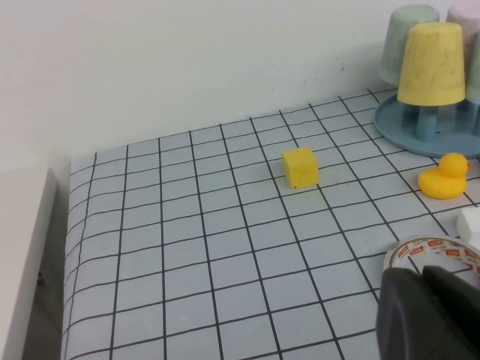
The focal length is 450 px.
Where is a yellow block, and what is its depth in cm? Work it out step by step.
Position in the image: (301, 166)
Edges: (297, 149), (304, 186)
Apparent span = sqrt((304 - 297)**2 + (186 - 149)**2) = 38 px
Real span ~ 4.6 cm
Distance from the camera = focal length * real span / apparent span = 450 * 4.6 / 38 = 54.5 cm
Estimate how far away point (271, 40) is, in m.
0.65
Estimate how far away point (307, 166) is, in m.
0.53
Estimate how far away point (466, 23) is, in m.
0.53
